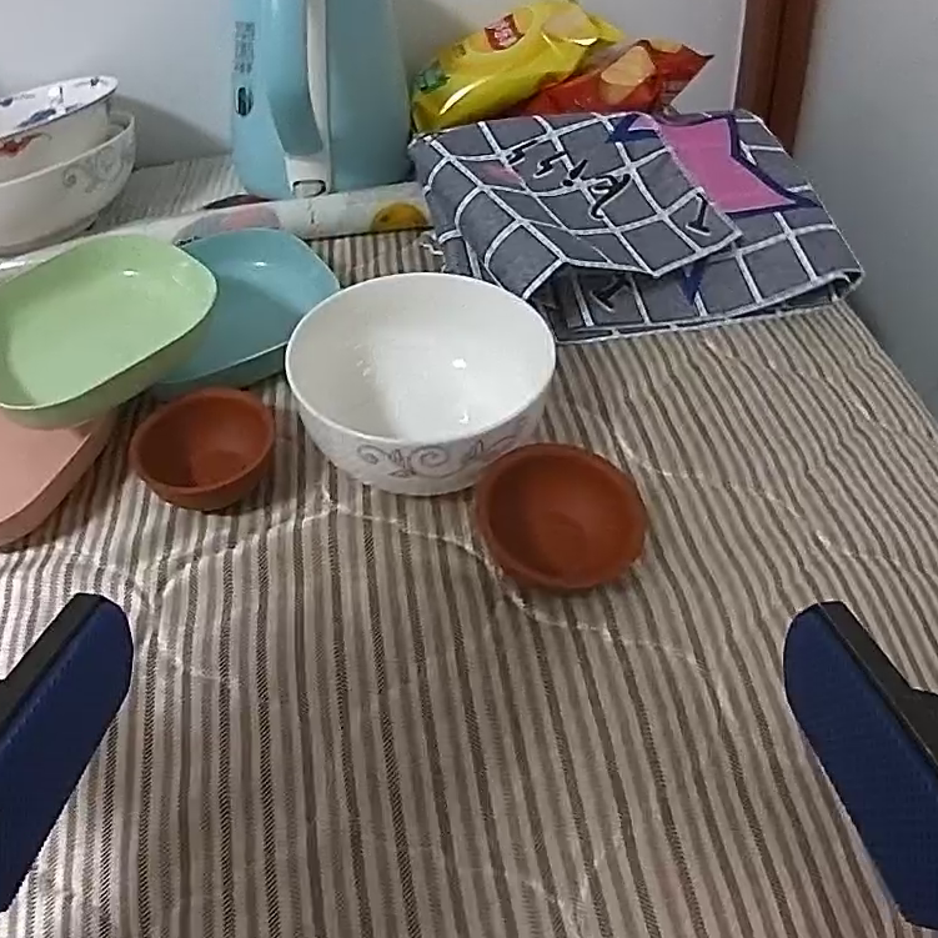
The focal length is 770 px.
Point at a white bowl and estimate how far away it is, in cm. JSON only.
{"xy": [419, 375], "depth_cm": 38.6}
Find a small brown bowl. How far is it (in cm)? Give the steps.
Pixel: (565, 522)
Endpoints: (475, 518), (647, 518)
Size in the image = 647 − 475 = 172 px
True size ≈ 7.3 cm
Distance from the camera = focal length × true size / size in the image = 770 × 7.3 / 172 = 32.7 cm
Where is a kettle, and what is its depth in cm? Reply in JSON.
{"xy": [315, 144], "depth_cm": 50.4}
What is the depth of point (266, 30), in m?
0.437
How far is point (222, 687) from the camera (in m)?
0.276
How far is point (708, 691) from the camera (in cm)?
27.4
